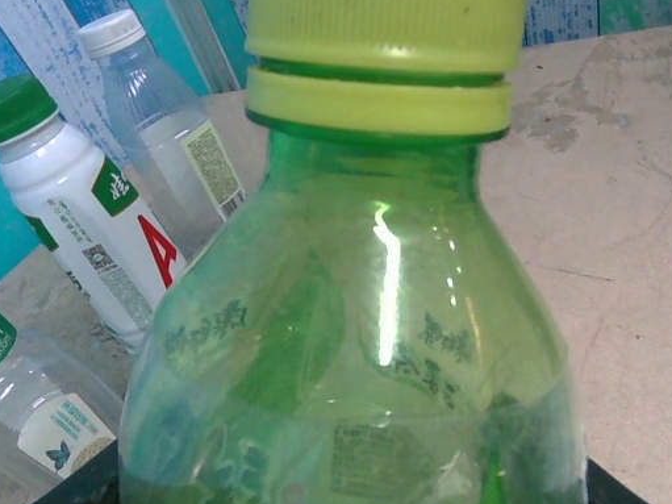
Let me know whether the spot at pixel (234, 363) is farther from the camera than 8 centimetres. No
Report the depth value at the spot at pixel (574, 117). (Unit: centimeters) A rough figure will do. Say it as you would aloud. Forty-four centimetres
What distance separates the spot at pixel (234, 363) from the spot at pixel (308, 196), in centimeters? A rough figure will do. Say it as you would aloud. Two centimetres
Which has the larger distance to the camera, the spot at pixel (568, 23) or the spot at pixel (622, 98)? The spot at pixel (568, 23)
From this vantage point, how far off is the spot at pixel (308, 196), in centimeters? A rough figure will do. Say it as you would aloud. Six centimetres
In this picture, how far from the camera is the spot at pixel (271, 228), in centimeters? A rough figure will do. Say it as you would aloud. Six centimetres
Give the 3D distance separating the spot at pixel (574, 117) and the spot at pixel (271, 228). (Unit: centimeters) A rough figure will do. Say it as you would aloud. Forty-five centimetres
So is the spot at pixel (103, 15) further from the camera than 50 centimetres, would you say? Yes
